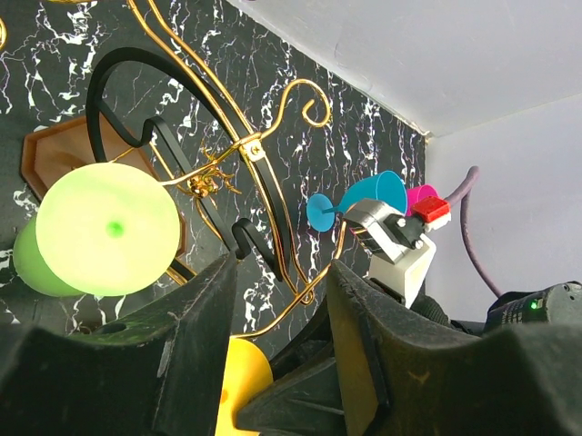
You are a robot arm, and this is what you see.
Q1. Depth-wise, which is further back, the surface at x=542, y=53 or the surface at x=35, y=306? Answer in a sentence.
A1. It would be the surface at x=542, y=53.

Q2. Depth-wise, which is further back, the surface at x=455, y=59 or the surface at x=265, y=410? Answer in a sentence.
A2. It would be the surface at x=455, y=59.

Q3. Depth-wise, which is further back, the surface at x=122, y=221 or the surface at x=119, y=131? Answer in a sentence.
A3. It would be the surface at x=119, y=131.

Q4. I want to know how far the surface at x=35, y=306 is from the surface at x=122, y=221. Answer in centimeters. Roughly is fine. Answer in a sentence.
A4. That's roughly 28 cm.

